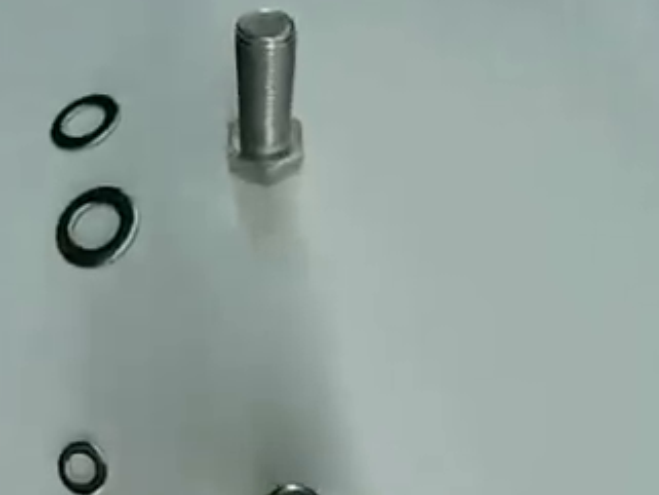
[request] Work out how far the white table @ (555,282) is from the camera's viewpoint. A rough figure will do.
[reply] 7 in
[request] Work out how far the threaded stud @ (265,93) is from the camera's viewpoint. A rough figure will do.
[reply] 6 in
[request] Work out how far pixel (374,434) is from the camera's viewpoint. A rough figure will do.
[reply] 5 in
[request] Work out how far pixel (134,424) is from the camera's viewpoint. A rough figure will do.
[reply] 5 in
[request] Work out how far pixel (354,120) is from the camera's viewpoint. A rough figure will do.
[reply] 8 in
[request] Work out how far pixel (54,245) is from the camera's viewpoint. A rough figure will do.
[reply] 6 in
